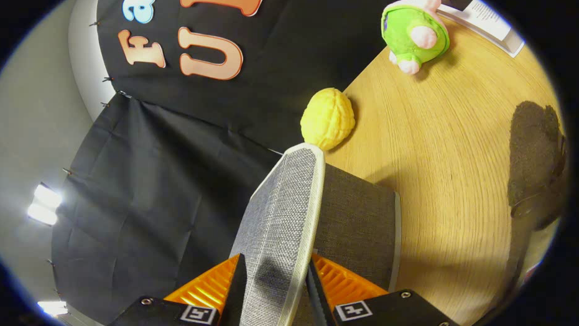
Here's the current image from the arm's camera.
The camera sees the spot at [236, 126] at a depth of 108.1cm.
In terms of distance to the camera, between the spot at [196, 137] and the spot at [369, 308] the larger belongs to the spot at [196, 137].
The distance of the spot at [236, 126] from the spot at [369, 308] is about 111.4cm.
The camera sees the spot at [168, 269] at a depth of 71.7cm.
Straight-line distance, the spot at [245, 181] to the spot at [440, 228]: 92.4cm.
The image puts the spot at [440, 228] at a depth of 17.5cm.
